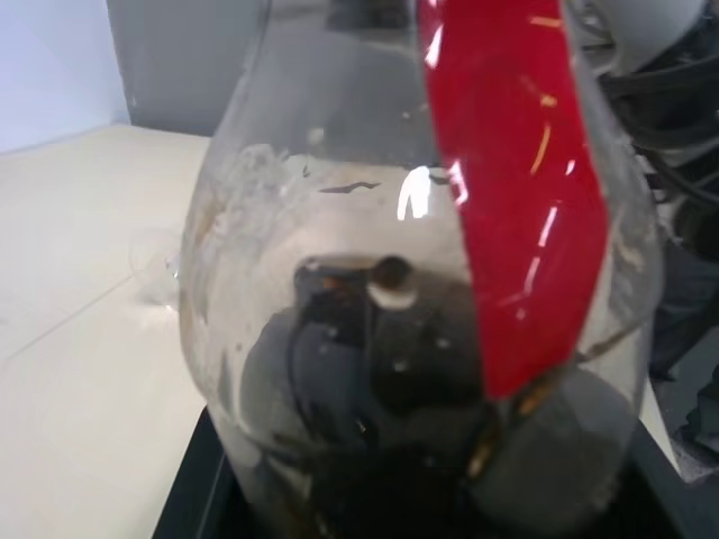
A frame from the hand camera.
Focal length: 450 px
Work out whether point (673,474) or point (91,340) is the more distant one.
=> Point (91,340)
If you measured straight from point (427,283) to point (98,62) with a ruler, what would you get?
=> 84.1 centimeters
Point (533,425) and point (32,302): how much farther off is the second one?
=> 24.8 centimeters
